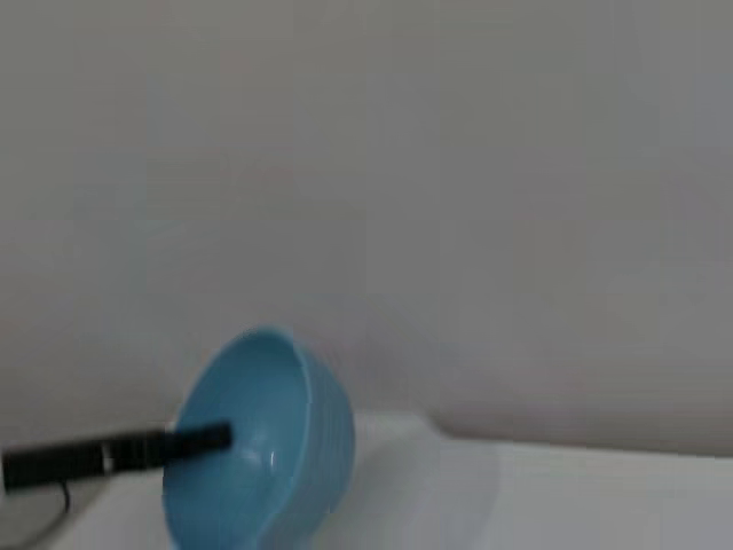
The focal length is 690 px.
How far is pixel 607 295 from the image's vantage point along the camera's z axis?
42.1cm

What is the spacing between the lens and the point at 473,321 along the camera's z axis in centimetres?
47.9

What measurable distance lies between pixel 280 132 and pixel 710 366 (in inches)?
11.99

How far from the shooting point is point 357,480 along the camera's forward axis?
1.809ft

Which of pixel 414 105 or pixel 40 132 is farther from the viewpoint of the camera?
pixel 40 132

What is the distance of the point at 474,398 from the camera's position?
1.750ft

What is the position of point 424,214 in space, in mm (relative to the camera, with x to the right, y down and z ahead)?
(32, -40, 443)

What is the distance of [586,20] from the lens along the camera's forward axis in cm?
33.1

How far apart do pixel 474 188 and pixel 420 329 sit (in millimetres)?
134

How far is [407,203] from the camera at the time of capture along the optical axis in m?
0.442

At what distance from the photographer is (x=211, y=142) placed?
496 mm

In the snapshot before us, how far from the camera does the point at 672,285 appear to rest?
39.8 centimetres

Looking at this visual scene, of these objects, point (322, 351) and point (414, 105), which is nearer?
point (414, 105)

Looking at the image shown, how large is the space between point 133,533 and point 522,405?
0.395 m

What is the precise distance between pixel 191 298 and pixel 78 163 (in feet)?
0.487

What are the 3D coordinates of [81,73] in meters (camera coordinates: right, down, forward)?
(-0.213, -0.148, 0.511)

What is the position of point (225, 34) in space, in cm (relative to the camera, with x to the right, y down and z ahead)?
(-9.3, -15.1, 43.5)

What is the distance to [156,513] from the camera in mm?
667

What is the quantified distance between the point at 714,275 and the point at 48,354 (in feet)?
2.407

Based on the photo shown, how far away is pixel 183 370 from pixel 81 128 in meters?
0.274
